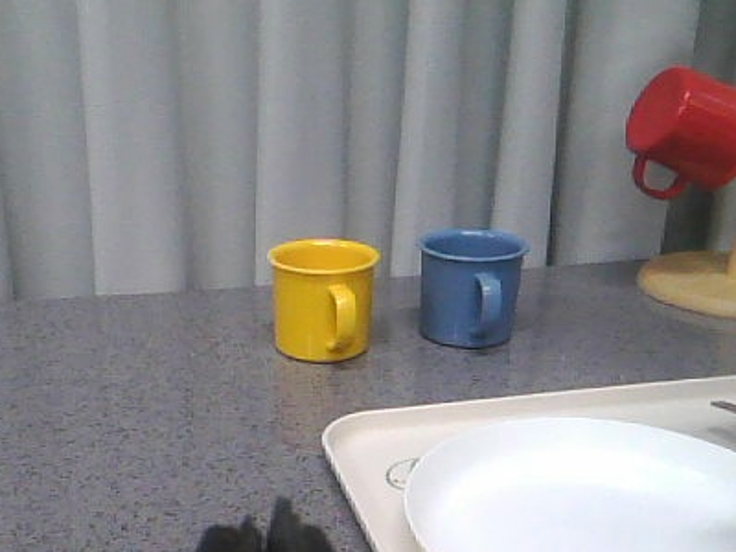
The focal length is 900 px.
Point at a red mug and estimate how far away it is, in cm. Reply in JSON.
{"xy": [694, 124], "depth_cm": 65.6}
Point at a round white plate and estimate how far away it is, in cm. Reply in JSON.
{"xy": [624, 547], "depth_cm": 41.8}
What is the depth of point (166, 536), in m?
0.43
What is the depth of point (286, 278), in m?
0.61
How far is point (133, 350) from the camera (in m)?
0.66
